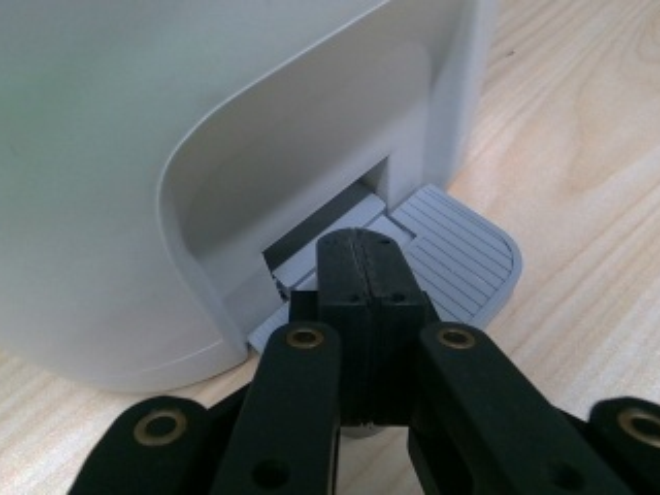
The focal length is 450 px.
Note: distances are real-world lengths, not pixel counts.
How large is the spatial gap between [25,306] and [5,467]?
0.237 feet

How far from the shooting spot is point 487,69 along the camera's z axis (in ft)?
0.595

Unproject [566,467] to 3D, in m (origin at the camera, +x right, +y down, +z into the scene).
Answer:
(0.023, 0.021, 0.043)

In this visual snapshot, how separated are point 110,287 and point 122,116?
33 millimetres

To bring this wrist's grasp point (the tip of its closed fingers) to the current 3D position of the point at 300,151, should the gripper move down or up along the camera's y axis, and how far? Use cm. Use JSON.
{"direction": "up", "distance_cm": 2.5}

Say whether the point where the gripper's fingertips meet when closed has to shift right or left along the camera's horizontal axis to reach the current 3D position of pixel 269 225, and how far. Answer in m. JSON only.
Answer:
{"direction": "left", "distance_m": 0.018}

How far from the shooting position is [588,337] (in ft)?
0.374

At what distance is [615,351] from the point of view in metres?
0.111

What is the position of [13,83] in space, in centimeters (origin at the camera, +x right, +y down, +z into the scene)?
(-3.2, -1.7, 4.4)

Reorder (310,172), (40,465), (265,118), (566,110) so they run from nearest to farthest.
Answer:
(265,118) < (310,172) < (40,465) < (566,110)

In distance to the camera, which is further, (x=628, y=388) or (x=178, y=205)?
(x=628, y=388)

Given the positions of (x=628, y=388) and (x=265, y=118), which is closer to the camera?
(x=265, y=118)

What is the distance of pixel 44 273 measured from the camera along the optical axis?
6.5cm

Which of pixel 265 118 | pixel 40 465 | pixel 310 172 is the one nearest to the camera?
pixel 265 118

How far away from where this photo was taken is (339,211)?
13.0 centimetres

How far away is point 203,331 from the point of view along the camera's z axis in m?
0.095

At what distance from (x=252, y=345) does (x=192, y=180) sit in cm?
5.8

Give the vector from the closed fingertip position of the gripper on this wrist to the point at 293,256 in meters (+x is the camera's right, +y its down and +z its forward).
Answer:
(-0.015, -0.005, 0.002)

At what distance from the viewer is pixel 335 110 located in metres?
0.079

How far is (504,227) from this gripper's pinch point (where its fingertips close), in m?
0.053

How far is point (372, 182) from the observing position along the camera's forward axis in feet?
0.418

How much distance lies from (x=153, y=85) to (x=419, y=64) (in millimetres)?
59

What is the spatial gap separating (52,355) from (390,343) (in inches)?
2.69

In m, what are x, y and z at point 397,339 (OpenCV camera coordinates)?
(0.011, 0.016, 0.077)

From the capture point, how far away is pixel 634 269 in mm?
123
